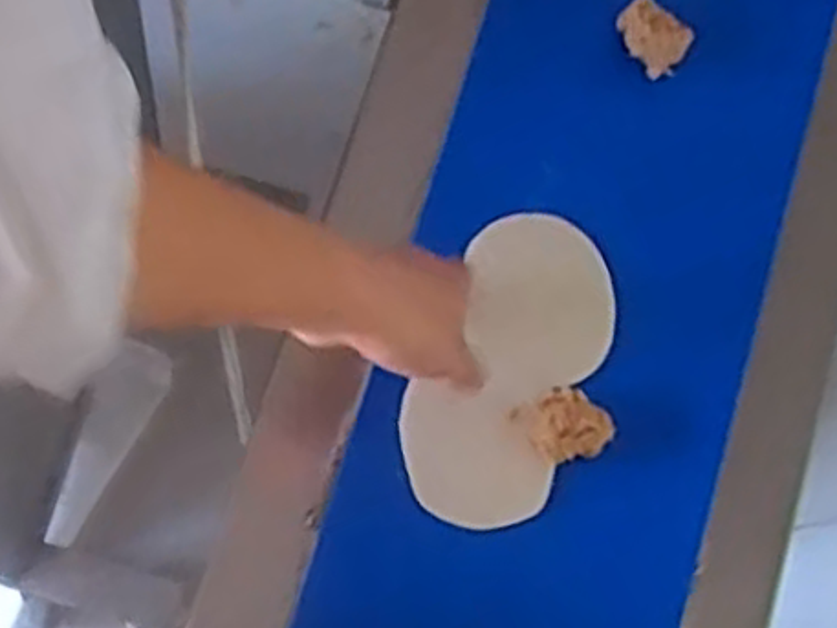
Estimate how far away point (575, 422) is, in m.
0.577
